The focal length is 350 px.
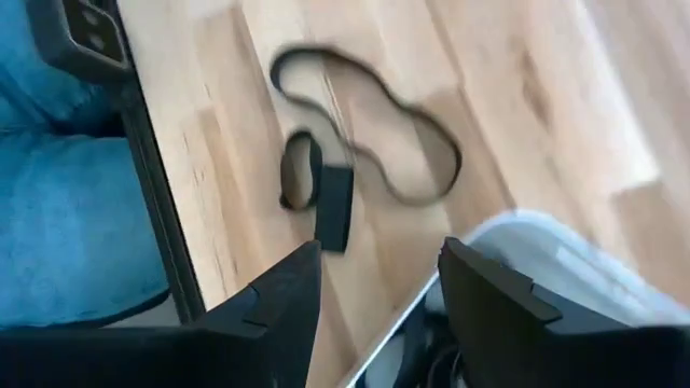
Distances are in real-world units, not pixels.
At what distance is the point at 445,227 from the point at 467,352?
0.152m

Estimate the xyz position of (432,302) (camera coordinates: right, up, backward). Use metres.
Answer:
(0.053, -0.069, -0.224)

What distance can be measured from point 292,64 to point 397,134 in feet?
0.301

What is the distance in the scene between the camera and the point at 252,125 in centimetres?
25.4

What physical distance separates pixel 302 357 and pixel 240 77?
0.227 metres

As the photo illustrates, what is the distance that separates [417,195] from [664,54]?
0.585ft

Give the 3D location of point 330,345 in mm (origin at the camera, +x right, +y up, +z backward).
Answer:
(-14, -103, -239)

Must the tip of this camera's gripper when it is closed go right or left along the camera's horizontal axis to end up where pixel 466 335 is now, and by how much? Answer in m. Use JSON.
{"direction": "right", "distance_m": 0.018}

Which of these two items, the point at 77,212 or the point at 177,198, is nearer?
the point at 177,198

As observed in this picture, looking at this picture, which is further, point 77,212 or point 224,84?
point 77,212

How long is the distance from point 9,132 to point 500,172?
1.765 feet

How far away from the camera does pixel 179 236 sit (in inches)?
10.11

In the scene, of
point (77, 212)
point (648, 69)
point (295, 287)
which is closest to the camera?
point (295, 287)

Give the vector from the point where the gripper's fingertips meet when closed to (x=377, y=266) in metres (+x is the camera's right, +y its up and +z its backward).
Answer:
(0.008, -0.030, -0.128)

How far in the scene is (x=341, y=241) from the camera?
22.9cm

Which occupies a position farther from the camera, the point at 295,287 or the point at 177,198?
the point at 177,198

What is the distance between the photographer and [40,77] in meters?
0.400

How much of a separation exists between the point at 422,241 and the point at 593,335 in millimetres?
188

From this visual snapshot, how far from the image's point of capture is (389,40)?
0.244 metres

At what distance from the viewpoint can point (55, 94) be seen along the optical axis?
0.412 m

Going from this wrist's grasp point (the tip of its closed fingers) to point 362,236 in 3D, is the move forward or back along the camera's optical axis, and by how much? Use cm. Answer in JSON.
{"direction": "forward", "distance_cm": 13.1}

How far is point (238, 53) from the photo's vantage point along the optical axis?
25.9 centimetres

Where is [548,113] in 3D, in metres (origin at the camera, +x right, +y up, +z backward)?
(0.129, 0.053, -0.228)

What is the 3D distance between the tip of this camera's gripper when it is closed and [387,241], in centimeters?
13.0

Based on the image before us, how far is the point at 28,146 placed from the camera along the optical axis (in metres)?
0.400

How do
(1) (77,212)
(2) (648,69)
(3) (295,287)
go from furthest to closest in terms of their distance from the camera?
(1) (77,212)
(2) (648,69)
(3) (295,287)

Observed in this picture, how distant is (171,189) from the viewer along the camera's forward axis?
0.854ft
